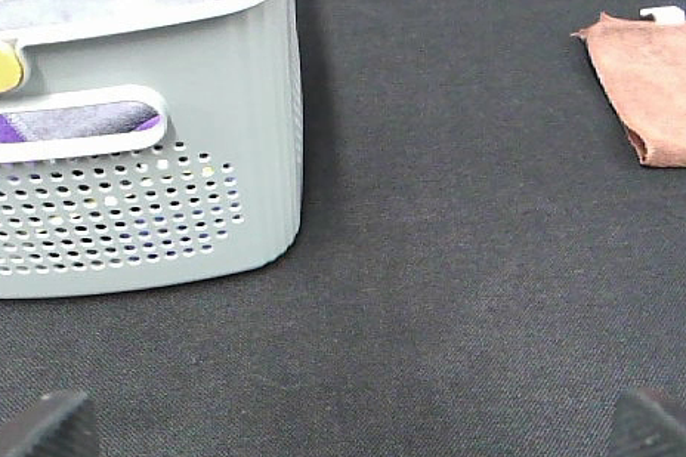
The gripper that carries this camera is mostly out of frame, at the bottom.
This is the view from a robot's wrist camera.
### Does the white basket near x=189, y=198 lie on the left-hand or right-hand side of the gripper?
Left.

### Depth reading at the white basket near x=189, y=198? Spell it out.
Thirty-seven centimetres.

